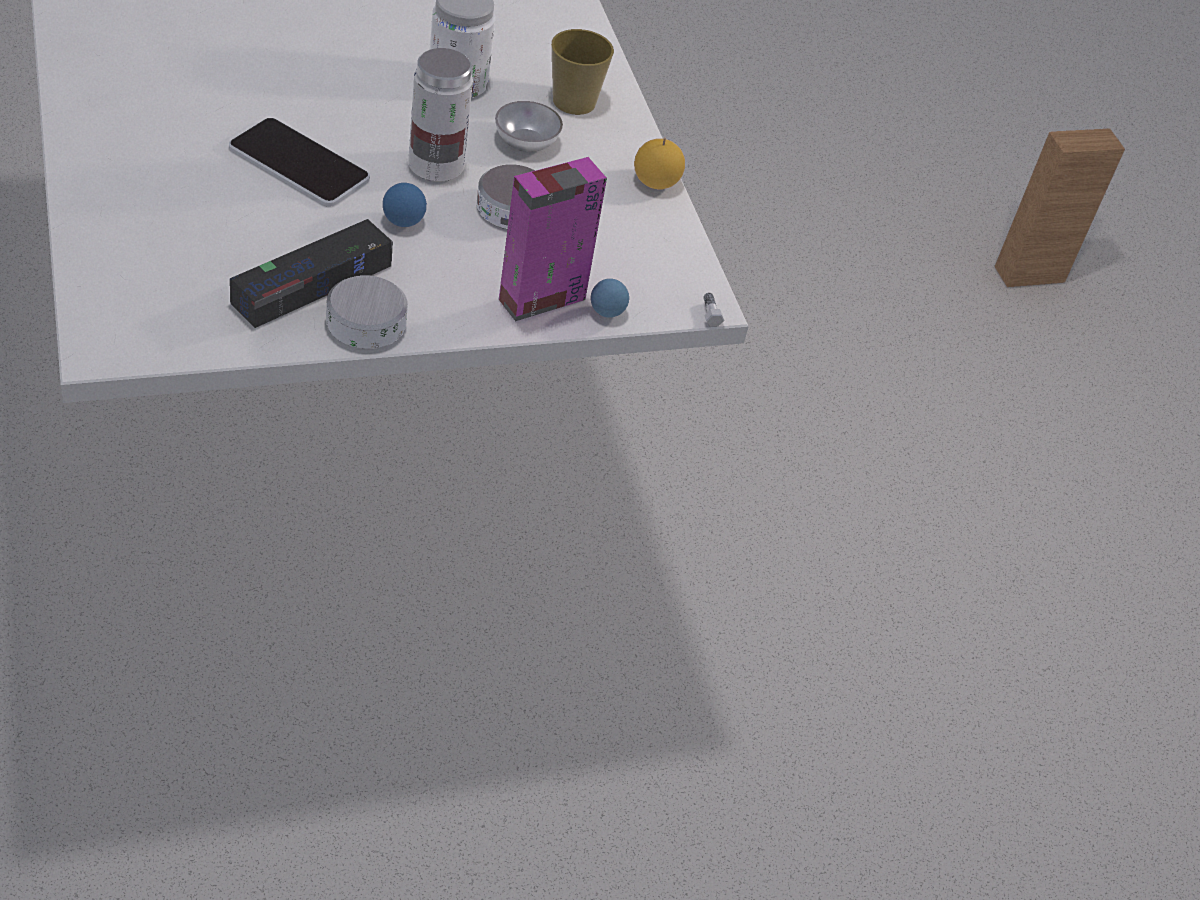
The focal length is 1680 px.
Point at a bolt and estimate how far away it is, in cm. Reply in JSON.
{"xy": [712, 311], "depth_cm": 186.0}
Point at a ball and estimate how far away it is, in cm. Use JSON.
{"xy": [404, 204], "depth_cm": 187.6}
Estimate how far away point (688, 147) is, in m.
3.33
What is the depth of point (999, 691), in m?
2.52
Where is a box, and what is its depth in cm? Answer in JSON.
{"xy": [309, 272], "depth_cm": 178.5}
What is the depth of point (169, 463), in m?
2.59
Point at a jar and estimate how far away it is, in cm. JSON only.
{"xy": [440, 114], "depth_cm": 189.9}
